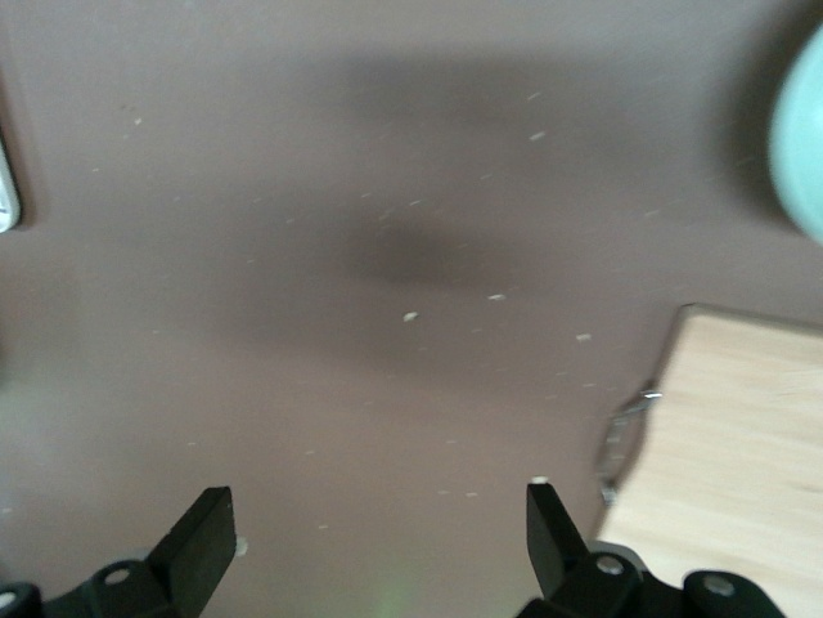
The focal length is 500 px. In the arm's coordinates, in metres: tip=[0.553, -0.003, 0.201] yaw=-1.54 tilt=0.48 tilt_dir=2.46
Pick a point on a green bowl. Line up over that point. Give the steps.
Green bowl: pixel (795, 140)
Where the gripper would land: (492, 267)
Offset right in the image ≈ 0.143 m
Offset up in the image ≈ 0.091 m
Image right, in the arm's axes = (cos(yaw), sin(yaw)) = (cos(-1.54), sin(-1.54)) = (0.031, -1.000)
Image up, in the arm's axes = (-sin(yaw), cos(yaw)) = (1.000, 0.031)
Move = offset right · image right + offset up · image up = 0.143 · (0.031, -1.000) + 0.091 · (1.000, 0.031) = (0.095, -0.140) m
Goal = tip + move = (0.553, -0.003) + (0.095, -0.140) = (0.648, -0.143) m
Length of the move = √(0.095² + (-0.140)²) = 0.169 m
Lined up already (within 0.02 m)? 0.169 ≥ 0.02, so no
